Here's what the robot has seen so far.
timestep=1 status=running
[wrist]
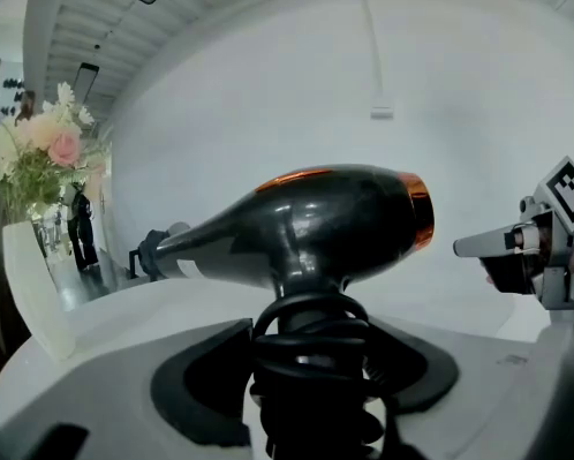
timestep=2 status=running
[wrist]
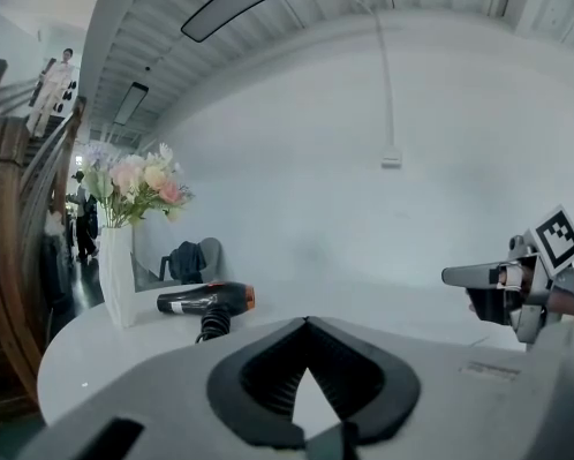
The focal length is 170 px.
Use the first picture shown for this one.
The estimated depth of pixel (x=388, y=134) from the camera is 56 centimeters.
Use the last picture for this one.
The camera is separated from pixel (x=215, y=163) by 135 centimeters.
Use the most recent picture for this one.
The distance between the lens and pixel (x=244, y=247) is 117 centimeters.
